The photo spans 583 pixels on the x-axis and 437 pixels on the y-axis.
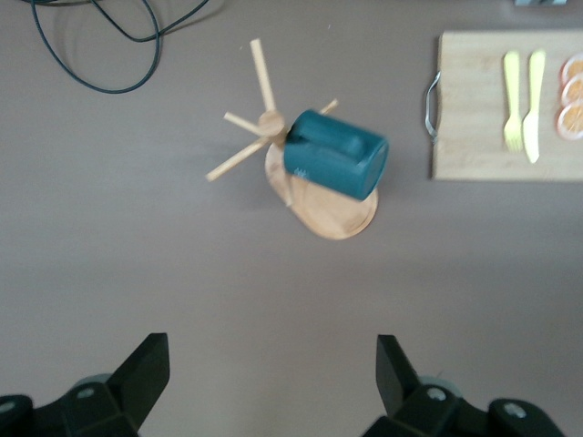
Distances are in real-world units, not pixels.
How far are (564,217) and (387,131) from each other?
34.1 cm

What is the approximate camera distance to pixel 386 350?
0.443 feet

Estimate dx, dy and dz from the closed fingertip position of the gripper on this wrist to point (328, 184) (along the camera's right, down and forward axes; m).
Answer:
(0.047, -0.104, 0.222)

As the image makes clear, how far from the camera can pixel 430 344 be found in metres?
0.643

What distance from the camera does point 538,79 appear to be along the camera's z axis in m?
0.570

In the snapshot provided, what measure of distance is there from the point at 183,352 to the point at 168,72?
51.7 centimetres

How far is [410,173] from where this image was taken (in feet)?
2.021

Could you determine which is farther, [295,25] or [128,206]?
[128,206]

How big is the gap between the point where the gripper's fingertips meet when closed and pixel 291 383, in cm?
55.6

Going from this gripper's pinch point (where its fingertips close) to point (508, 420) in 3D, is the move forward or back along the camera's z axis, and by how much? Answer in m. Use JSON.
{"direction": "back", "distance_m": 0.073}

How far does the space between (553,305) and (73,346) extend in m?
0.898

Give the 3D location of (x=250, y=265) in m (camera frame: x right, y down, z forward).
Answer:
(-0.081, 0.079, 0.647)

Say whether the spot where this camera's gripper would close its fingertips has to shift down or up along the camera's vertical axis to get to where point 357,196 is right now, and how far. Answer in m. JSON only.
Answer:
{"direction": "up", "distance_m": 0.090}

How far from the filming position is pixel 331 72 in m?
0.608

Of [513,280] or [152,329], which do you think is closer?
[513,280]

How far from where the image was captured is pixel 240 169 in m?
0.632

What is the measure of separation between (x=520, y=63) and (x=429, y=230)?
30.8 centimetres

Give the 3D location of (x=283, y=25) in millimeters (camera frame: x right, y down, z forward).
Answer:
(-18, -340, 605)

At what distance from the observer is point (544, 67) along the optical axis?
0.570m

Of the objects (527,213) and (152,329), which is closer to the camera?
(527,213)

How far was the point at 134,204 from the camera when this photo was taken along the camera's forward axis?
0.648 m

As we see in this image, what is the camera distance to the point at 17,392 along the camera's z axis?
27.39 inches

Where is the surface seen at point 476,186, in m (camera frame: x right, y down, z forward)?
(0.318, -0.063, 0.611)

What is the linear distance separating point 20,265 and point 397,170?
0.728 m

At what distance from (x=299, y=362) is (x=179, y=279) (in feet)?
0.894
